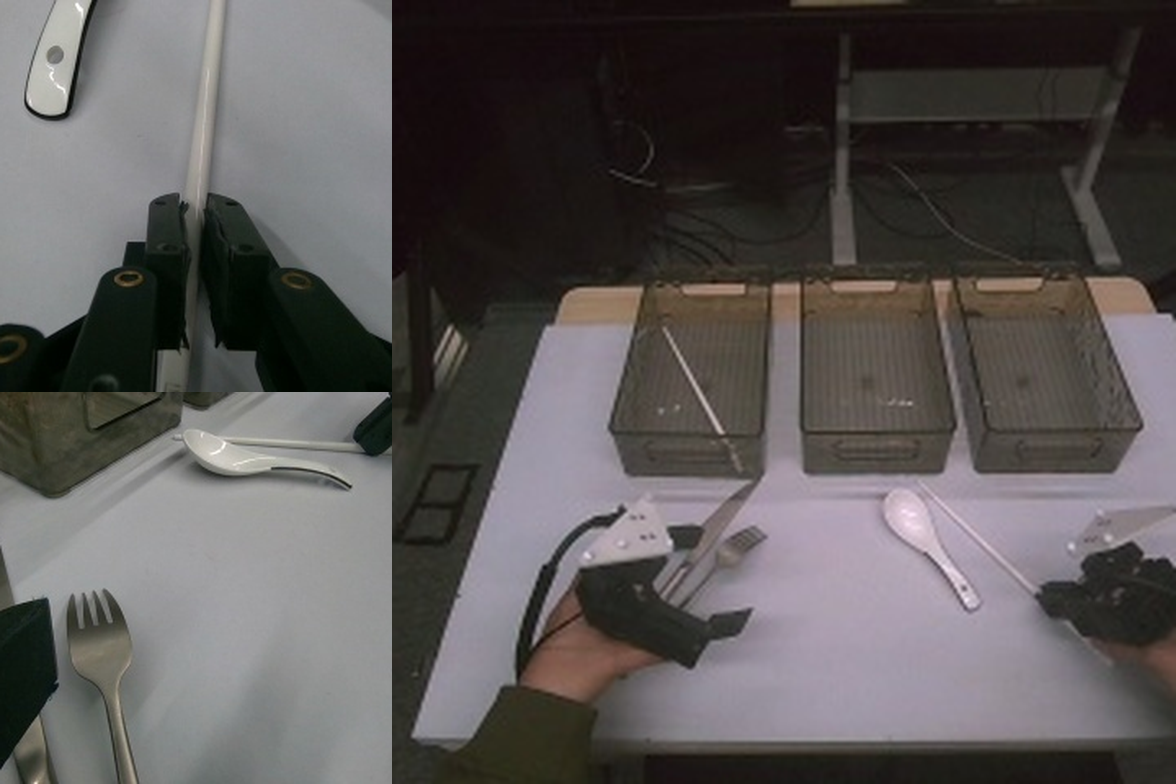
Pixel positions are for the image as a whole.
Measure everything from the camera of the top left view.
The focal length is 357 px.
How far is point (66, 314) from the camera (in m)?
0.101
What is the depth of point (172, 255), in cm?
7.0
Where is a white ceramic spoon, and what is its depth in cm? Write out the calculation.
Pixel: (56, 66)
Opposite edges: (35, 51), (78, 61)
Apparent span = √((78 - 35)² + (61 - 51)²) = 44 px
Physical span ≈ 1.6 cm
Depth = focal length × physical span / apparent span = 357 × 1.6 / 44 = 13.0 cm
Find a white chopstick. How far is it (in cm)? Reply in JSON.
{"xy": [208, 115], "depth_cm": 11.7}
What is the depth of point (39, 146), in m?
0.118
